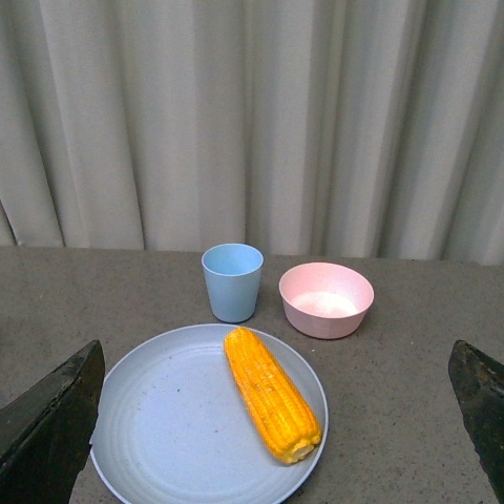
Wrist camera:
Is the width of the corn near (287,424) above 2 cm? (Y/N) Y
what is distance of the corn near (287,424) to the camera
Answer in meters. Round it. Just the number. 0.36
